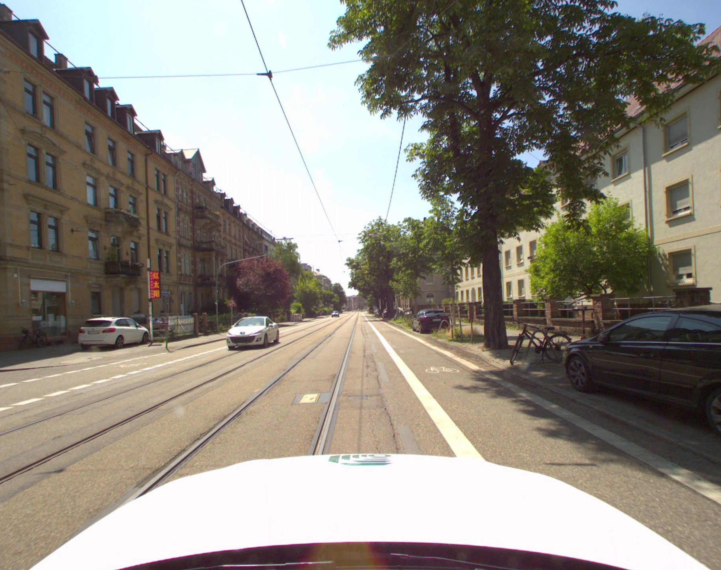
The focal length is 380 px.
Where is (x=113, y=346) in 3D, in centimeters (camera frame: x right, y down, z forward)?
(-1219, 303, 1859)

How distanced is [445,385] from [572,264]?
15250mm

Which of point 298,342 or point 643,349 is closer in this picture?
point 643,349

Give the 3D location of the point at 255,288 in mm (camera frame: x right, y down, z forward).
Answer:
(-12546, 498, 45387)

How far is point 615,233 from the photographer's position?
62.4 ft

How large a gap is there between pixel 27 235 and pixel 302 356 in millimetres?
18239

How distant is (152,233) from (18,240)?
13457mm

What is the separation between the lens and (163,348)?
17.7 metres

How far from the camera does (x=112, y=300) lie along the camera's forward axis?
28356 mm

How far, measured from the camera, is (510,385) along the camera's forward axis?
703 centimetres

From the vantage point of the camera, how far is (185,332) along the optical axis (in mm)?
25193

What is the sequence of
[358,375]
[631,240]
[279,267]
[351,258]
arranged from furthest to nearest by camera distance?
[351,258], [279,267], [631,240], [358,375]

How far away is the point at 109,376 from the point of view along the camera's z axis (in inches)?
367

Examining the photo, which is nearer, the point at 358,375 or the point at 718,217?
the point at 358,375

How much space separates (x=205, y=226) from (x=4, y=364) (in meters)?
31.7

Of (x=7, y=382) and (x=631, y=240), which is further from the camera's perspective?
(x=631, y=240)

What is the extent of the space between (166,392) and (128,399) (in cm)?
70

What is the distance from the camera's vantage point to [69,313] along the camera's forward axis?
22806 mm

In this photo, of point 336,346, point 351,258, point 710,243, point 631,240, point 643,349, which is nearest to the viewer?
point 643,349

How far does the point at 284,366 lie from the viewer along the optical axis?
33.0 ft

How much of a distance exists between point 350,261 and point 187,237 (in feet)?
74.1

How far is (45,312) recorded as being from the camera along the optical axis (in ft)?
71.2

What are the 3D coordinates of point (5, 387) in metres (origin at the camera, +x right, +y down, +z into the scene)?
(-7.85, 2.25, 8.24)
